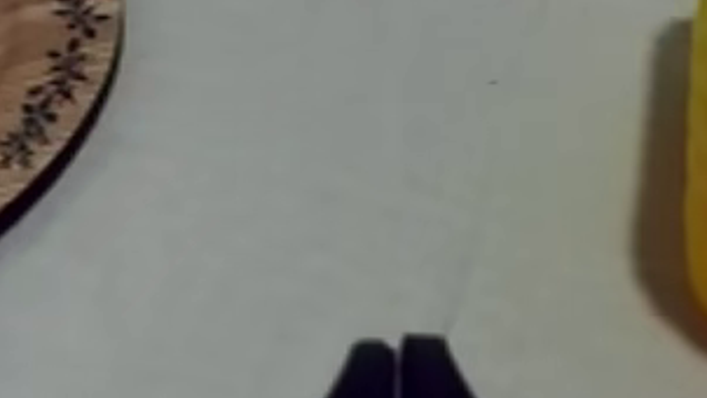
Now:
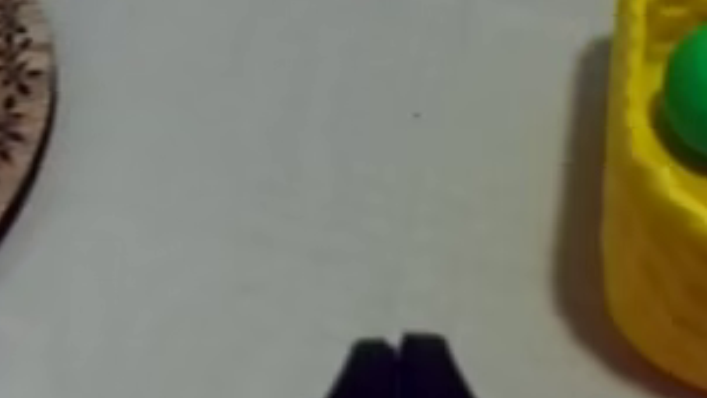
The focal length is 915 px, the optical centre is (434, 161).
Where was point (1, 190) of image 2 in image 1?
[60, 127]
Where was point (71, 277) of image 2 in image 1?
[127, 218]
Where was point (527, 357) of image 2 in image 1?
[604, 324]
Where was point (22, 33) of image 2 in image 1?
out of view
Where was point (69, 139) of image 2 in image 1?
[130, 86]
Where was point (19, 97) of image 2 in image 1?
[85, 39]
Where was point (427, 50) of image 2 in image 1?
[503, 21]
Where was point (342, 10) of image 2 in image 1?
out of view
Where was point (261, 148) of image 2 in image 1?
[332, 104]
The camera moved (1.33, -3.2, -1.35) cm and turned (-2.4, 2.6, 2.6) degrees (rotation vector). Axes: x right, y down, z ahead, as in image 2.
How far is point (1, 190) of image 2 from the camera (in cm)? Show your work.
In image 1: (60, 127)
Lens distortion: too large to triangulate
Depth by eye ≈ 33.7 cm
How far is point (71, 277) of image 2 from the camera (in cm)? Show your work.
In image 1: (127, 218)
Lens distortion: too large to triangulate
Depth by eye ≈ 33.1 cm
